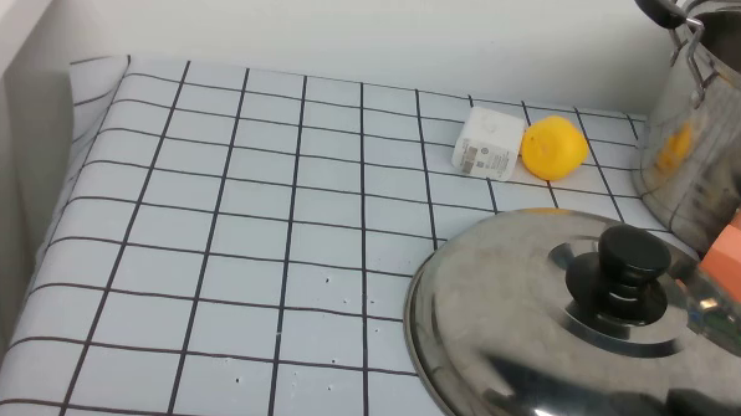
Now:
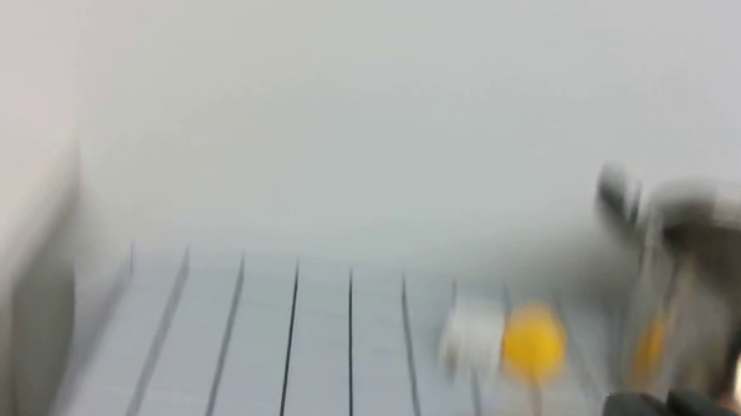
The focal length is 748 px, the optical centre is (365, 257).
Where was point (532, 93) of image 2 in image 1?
out of view
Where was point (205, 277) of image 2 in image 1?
[209, 80]
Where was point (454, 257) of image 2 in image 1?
[475, 61]
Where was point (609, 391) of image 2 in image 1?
[631, 201]
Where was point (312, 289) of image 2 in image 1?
[322, 95]
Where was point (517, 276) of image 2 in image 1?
[542, 82]
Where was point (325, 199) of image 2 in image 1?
out of view
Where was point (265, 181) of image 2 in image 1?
out of view
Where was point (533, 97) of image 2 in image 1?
out of view
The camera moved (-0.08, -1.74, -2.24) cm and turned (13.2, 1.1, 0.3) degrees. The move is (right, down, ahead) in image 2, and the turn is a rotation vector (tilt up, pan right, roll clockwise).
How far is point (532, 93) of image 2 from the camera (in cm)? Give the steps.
In image 1: out of view, so can't triangulate
Depth ≈ 63.6 cm
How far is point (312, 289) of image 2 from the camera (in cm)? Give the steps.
In image 1: (322, 95)
Lens distortion: small
Without the rotation = (322, 95) rotated by (-13.2, -1.1, -0.3) degrees = (308, 270)
Parallax in y = 270 - 289 = -19 px
Pixels from centre = 270 - 257 = 13 px
Depth = (focal length · move down - pixels from centre · move ahead) / parallax = (748 · (-1.74) - 13 · (-2.24)) / (-19) = (-1301.52 - (-29.12)) / (-19) = -1272.4 / (-19) = 67.0 cm
